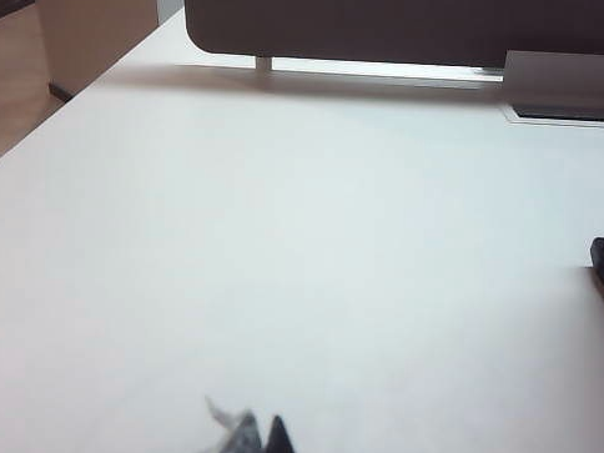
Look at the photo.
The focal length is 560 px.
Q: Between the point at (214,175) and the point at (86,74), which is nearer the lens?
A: The point at (214,175).
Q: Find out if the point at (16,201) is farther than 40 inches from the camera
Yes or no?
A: No.
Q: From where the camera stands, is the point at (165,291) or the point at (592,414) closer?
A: The point at (592,414).
